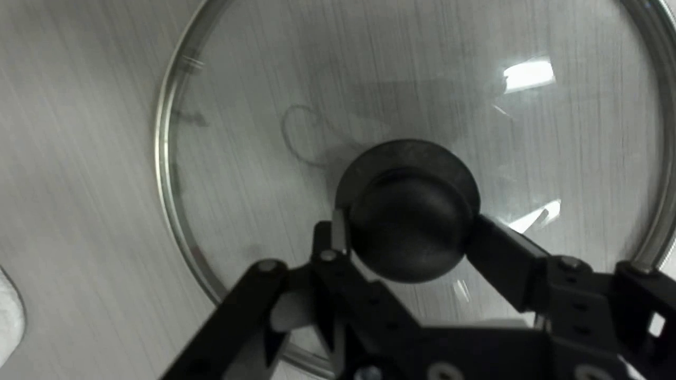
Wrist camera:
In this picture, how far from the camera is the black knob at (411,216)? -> It's 14.9 cm away.
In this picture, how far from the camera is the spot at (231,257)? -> It's 21.9 cm away.
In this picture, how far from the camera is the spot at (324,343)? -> It's 12.1 cm away.
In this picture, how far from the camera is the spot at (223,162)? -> It's 20.2 cm away.
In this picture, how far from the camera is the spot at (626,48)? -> It's 16.5 cm away.
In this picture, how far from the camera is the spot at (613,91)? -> It's 17.1 cm away.
